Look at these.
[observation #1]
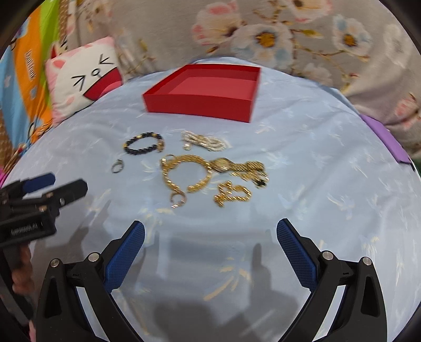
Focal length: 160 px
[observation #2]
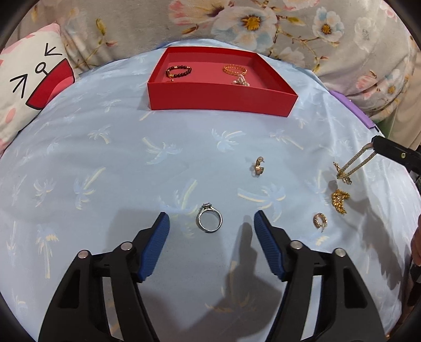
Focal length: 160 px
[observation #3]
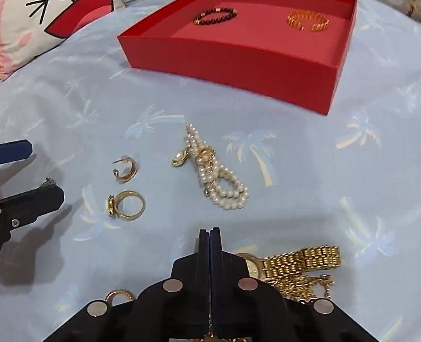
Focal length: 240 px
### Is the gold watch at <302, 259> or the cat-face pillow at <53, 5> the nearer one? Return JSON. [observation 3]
{"value": "gold watch"}

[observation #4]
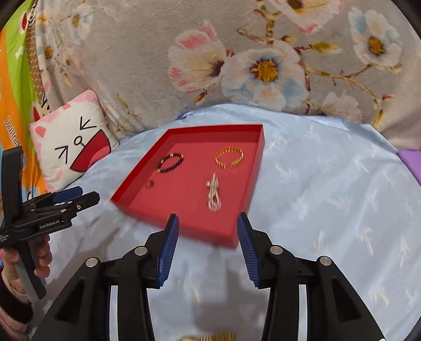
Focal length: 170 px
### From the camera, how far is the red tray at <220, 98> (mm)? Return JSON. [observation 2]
{"value_mm": 224}

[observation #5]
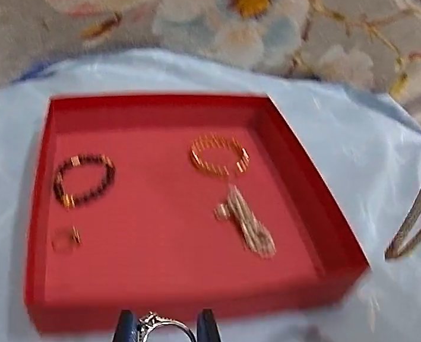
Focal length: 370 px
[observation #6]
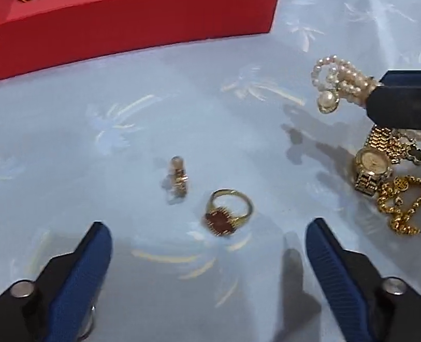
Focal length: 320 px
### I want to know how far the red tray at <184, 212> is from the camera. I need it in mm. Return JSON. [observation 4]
{"value_mm": 283}

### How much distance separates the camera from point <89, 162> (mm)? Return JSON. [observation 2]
{"value_mm": 151}

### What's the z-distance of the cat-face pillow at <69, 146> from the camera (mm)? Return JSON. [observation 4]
{"value_mm": 454}

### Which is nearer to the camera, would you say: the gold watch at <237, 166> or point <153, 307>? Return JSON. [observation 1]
{"value": "point <153, 307>"}

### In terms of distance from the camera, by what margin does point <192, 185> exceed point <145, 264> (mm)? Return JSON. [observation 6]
{"value_mm": 25}

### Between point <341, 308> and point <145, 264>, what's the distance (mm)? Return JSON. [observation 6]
{"value_mm": 81}

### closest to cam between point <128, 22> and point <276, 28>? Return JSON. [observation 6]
{"value": "point <128, 22>"}

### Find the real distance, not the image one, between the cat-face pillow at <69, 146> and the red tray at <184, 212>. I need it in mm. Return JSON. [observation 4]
{"value_mm": 520}

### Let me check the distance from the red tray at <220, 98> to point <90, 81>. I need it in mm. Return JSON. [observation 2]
{"value_mm": 347}

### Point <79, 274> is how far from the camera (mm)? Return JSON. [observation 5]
{"value_mm": 256}

